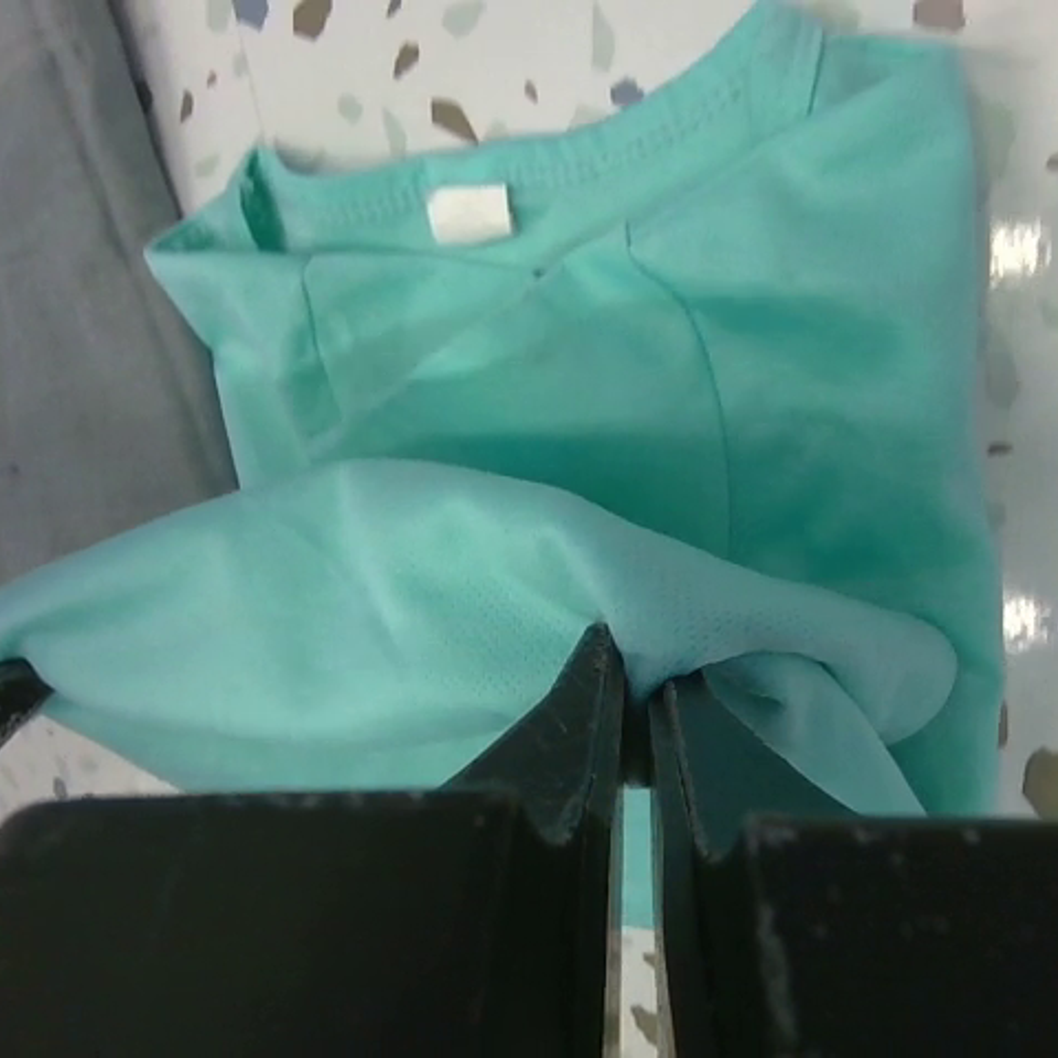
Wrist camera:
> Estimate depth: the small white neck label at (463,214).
Around 23.1 cm
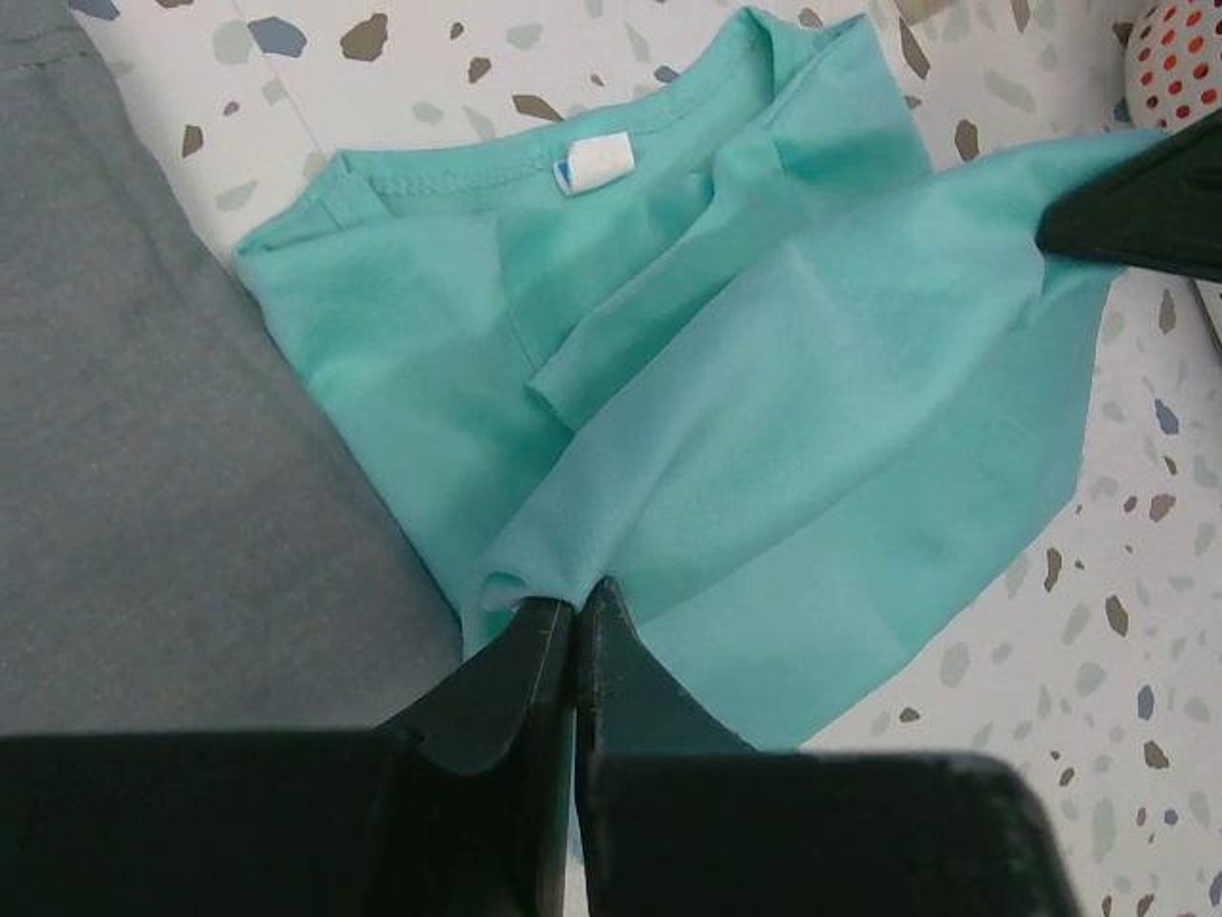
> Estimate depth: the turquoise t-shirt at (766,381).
Around 17.2 cm
